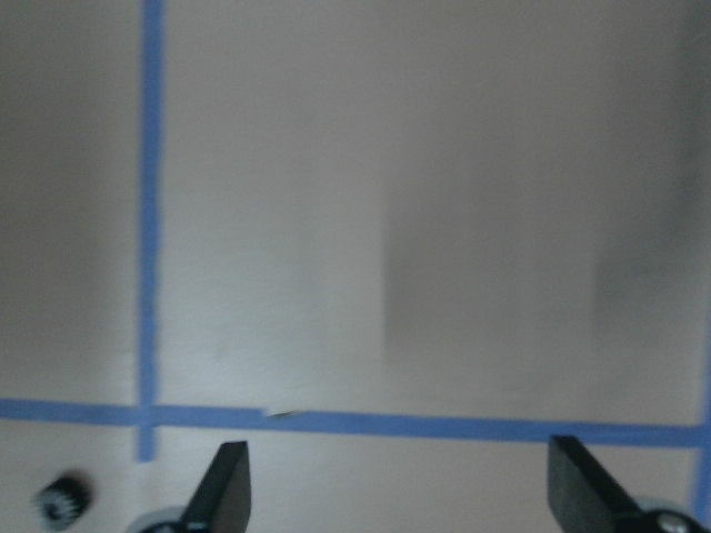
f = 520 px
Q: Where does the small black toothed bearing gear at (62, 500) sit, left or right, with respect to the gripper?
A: left
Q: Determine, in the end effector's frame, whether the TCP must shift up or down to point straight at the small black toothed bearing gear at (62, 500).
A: down
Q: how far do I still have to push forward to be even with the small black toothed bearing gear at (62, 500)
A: roughly 0.084 m
